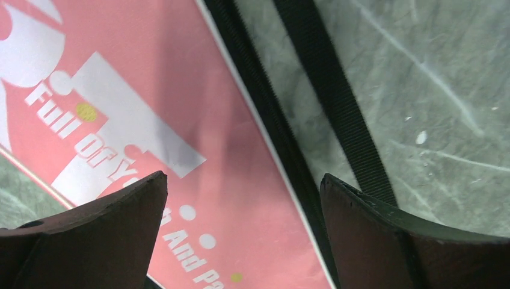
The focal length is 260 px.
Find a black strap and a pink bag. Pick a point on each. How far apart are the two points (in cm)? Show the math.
Black strap: pixel (298, 11), depth ≈ 13.3 cm
Pink bag: pixel (126, 105), depth ≈ 14.6 cm
Gap across the image ≈ 10.6 cm
Depth gap = 14.6 - 13.3 = 1.3 cm
Straight-line distance = √(gap across the image² + depth gap²) = √(10.6² + 1.3²) = 10.7 cm
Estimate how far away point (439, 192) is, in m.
0.164
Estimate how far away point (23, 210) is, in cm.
20.9
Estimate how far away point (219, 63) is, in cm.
13.9
